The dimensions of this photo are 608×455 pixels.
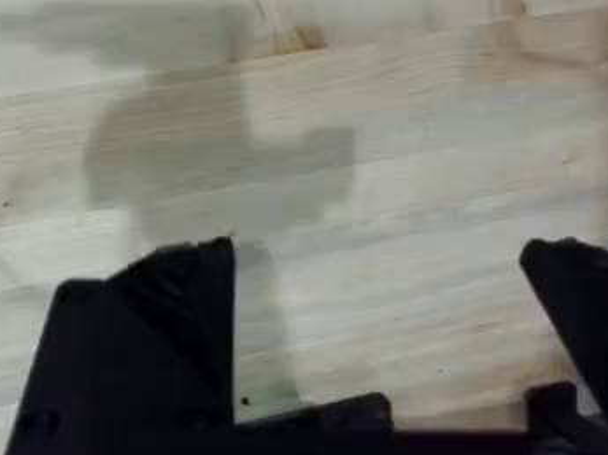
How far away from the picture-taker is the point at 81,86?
1.436 ft

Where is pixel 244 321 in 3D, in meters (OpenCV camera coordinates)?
(-0.048, 0.075, 0.510)

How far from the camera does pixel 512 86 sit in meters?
0.525

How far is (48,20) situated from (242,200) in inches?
7.49

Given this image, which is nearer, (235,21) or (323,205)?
(235,21)

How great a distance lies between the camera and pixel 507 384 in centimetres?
58.8

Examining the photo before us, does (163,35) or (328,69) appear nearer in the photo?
(163,35)

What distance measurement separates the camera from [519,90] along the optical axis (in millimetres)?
528

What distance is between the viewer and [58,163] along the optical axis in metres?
0.445

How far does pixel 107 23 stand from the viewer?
433mm

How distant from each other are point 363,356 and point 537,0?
1.033 ft

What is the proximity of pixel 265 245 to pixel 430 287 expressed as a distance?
14.6 cm

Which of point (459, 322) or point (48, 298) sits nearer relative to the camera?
point (48, 298)

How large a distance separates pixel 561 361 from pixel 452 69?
280 millimetres

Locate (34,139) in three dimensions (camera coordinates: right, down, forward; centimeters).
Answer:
(-19.3, -6.3, 43.7)

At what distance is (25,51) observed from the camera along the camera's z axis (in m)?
0.423

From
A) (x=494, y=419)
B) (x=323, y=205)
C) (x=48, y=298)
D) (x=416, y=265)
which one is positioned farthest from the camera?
(x=494, y=419)

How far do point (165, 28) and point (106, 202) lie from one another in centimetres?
13.4

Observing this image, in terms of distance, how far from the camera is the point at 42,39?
16.71 inches

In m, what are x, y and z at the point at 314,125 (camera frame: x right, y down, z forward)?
(0.007, -0.079, 0.490)

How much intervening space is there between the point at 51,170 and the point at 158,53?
11.5cm

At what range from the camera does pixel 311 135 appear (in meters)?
0.491

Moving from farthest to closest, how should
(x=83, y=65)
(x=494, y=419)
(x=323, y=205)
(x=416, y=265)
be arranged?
(x=494, y=419)
(x=416, y=265)
(x=323, y=205)
(x=83, y=65)
